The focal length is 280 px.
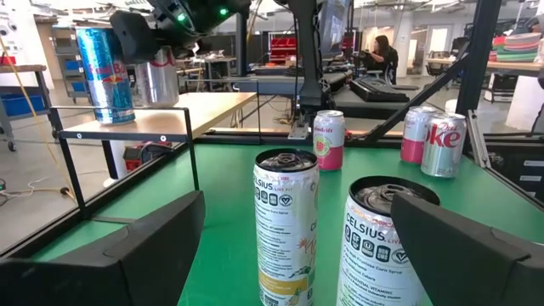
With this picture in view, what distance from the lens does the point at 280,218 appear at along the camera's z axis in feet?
0.680

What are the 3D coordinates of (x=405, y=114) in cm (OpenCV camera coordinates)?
(32.8, -10.3, 68.8)

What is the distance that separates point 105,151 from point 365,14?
349.6cm

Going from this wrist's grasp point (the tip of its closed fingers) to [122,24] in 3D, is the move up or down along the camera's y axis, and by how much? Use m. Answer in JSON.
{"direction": "up", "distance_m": 0.193}

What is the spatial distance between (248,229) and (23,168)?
390.6cm

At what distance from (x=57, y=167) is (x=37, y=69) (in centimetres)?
156.5

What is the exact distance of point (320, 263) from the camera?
33.3cm

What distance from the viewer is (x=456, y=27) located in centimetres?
366.8

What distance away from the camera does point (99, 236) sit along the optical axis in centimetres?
38.8

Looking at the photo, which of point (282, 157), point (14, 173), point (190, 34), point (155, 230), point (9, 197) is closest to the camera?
point (155, 230)

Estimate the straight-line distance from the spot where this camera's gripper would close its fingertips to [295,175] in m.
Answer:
0.088

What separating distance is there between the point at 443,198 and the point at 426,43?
409.9 centimetres

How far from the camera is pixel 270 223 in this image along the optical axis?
0.211 meters

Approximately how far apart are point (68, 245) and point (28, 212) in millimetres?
2560

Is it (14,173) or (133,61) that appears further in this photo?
(14,173)

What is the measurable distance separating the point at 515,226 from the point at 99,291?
510 mm

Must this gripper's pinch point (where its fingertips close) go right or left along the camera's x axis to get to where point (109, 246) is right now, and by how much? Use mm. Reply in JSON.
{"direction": "left", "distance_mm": 48}

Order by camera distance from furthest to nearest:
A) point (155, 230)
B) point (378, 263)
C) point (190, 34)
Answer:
point (190, 34)
point (378, 263)
point (155, 230)

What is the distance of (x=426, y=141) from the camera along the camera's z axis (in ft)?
1.832

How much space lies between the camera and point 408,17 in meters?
3.709

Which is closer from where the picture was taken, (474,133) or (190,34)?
(190,34)

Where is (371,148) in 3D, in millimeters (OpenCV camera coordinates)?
(250, -18, 705)

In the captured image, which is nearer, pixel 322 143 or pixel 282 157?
pixel 282 157

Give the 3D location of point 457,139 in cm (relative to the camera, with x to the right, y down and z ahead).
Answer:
(34.9, -2.9, 51.9)

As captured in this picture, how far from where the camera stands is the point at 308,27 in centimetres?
62.4

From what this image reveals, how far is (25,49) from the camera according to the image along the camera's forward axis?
4.257 metres

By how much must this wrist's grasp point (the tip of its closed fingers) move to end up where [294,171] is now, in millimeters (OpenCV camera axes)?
(4, -8, 88)
